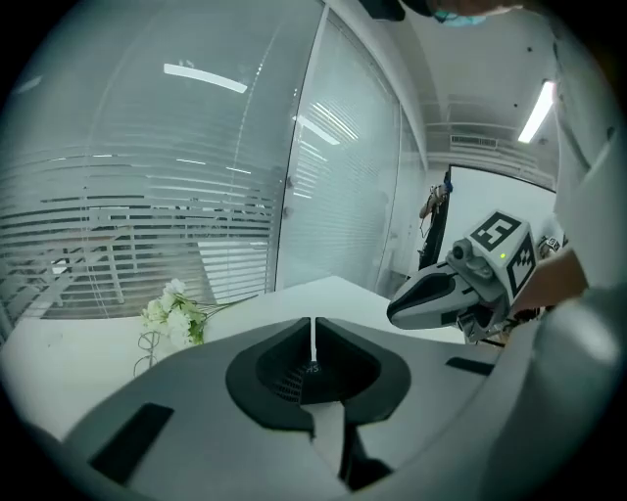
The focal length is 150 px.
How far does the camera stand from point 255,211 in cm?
39.0

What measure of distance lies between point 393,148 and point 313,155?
1008 mm

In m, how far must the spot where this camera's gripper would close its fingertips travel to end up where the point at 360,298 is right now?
0.454

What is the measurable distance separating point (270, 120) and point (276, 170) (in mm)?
154

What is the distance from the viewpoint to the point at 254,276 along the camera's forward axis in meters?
0.433

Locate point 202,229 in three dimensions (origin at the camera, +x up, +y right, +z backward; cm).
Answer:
(4.7, -26.9, -30.4)

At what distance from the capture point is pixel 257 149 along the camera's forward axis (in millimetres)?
344

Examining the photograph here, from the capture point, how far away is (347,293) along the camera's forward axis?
0.549 metres

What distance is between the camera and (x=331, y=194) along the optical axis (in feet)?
1.969

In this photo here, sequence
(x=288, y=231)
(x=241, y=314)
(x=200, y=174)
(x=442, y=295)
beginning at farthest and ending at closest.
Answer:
(x=288, y=231), (x=241, y=314), (x=200, y=174), (x=442, y=295)

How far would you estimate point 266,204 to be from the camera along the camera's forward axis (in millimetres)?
409

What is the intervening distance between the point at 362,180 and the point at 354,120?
320mm

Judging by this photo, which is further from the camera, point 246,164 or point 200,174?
point 246,164

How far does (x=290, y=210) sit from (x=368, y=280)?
95.2 centimetres

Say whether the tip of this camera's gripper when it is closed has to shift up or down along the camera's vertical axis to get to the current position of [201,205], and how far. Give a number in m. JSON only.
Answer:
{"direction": "up", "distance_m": 0.154}

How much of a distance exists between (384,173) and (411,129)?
1.283m

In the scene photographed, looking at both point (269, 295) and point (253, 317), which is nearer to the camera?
point (253, 317)

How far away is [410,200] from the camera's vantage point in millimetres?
1706

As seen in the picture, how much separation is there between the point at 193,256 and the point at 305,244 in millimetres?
364

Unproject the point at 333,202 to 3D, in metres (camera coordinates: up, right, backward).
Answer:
(0.203, 0.081, -0.621)

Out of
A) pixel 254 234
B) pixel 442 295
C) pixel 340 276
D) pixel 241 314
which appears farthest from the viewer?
pixel 340 276

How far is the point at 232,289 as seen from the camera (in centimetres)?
39.1

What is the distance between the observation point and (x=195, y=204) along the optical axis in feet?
0.923

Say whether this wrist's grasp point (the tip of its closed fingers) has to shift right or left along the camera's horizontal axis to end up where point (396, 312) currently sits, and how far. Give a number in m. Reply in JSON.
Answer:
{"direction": "right", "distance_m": 0.087}

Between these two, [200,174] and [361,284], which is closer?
[200,174]

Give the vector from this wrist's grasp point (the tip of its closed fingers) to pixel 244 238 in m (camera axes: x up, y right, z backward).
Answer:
(0.083, -0.203, -0.277)

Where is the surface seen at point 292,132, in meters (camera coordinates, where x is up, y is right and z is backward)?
(0.370, -0.071, -0.397)
